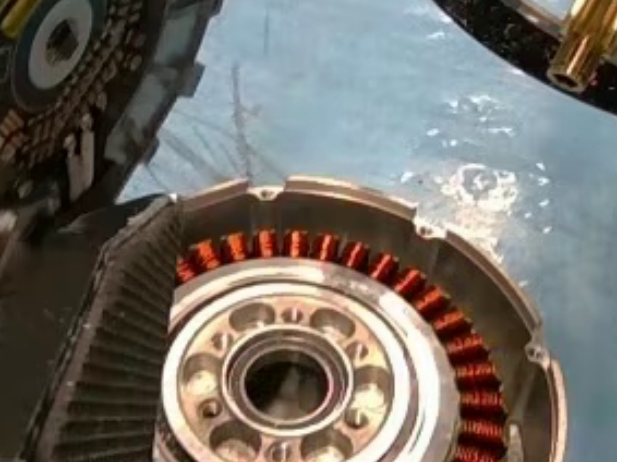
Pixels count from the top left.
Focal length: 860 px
From where this photo was taken, how far away is the point at (x=467, y=332)?
A: 16cm
B: 11cm
-> A: 16cm
Depth of the point at (x=116, y=439) from the viewer?
A: 5cm
B: 8cm
C: 14cm
-> B: 8cm
Need depth of the point at (x=269, y=399) from the camera.
A: 15cm
B: 26cm
-> A: 15cm
how far the point at (x=467, y=332) from the point at (x=282, y=129)
A: 10cm
B: 22cm
-> A: 10cm
Can you tell how far the point at (x=153, y=286) is from the camera?
A: 5cm
B: 3cm
C: 1cm
D: 10cm
-> D: 10cm
